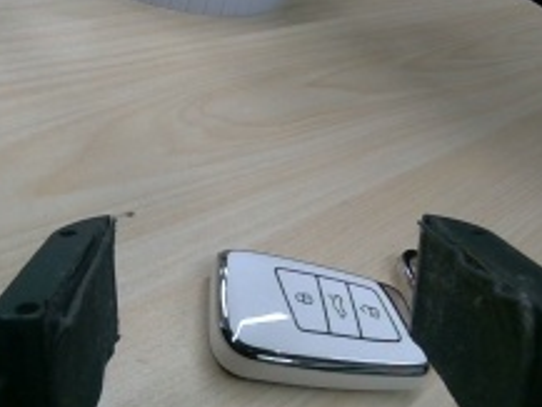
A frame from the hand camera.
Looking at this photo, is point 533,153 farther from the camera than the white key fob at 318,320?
Yep
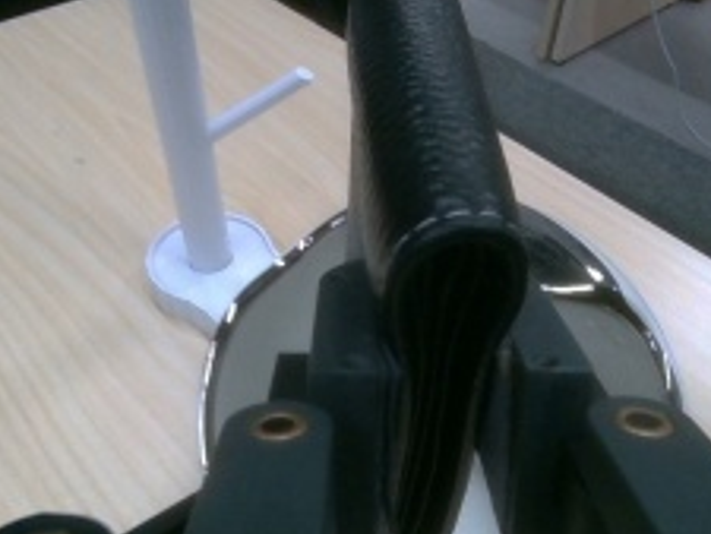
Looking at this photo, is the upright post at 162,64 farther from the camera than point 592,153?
Nope
